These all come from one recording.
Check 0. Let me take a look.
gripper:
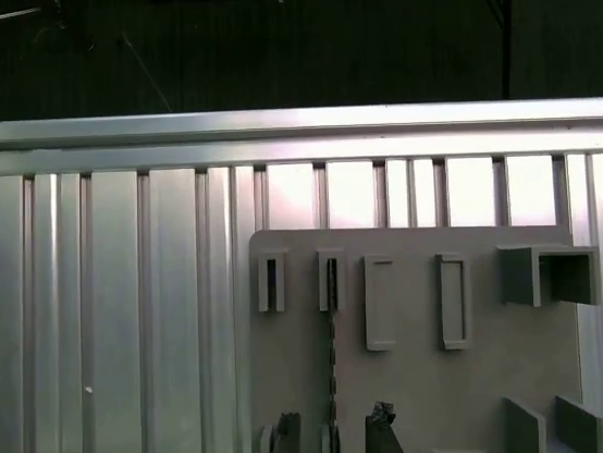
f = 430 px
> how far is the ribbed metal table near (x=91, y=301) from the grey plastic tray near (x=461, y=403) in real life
249 millimetres.
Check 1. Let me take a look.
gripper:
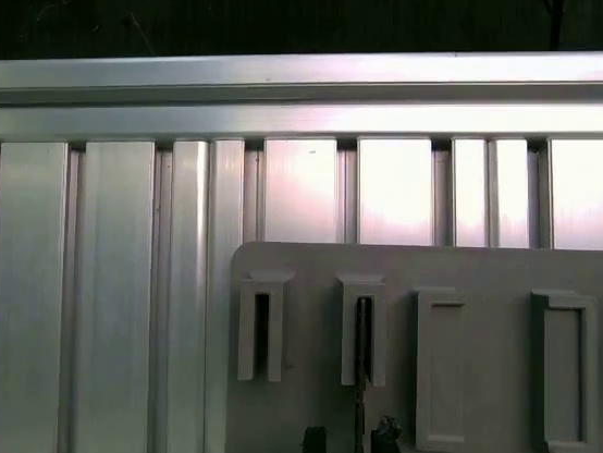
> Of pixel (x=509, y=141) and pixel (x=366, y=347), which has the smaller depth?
Pixel (x=366, y=347).
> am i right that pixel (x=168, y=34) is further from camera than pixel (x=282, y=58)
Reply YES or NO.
YES.
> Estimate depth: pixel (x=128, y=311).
177 millimetres.
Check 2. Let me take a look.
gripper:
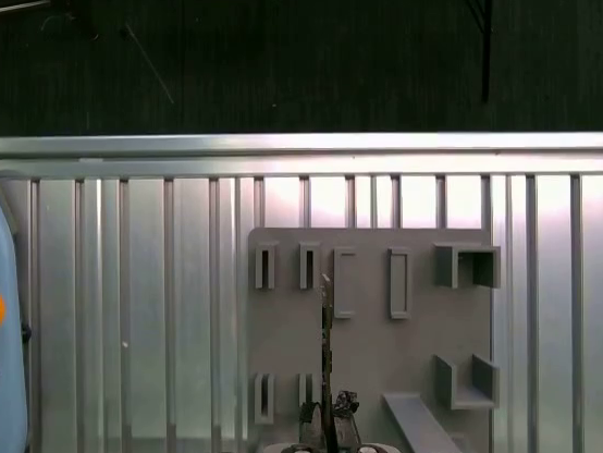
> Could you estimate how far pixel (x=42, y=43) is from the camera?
1183 millimetres.
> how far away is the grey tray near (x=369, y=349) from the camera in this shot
365 millimetres.
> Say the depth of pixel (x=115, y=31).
1189 millimetres.
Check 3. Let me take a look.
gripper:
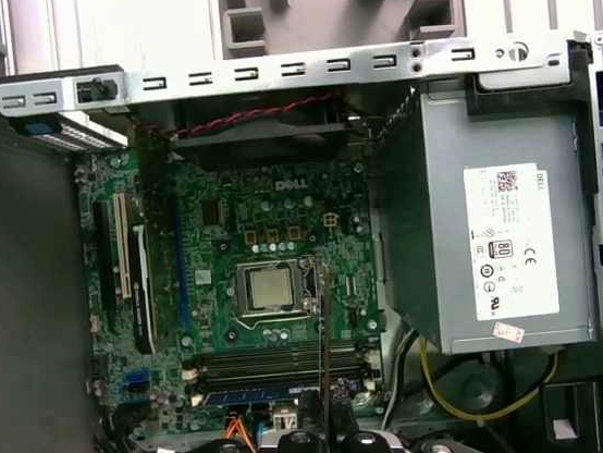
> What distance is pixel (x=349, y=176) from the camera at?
361 millimetres.
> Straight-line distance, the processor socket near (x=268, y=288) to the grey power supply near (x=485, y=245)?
186 millimetres.
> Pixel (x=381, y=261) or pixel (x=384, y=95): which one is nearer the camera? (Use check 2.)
Pixel (x=381, y=261).
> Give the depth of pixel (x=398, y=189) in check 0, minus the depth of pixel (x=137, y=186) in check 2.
-87 millimetres.
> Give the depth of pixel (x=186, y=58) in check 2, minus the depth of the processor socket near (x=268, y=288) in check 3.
836 millimetres.
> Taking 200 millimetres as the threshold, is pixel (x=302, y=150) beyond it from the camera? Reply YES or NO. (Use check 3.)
YES.
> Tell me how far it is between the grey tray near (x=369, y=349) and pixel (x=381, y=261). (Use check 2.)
75 millimetres.
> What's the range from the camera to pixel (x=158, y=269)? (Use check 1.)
179 millimetres.
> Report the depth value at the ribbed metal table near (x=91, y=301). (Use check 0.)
281 millimetres.
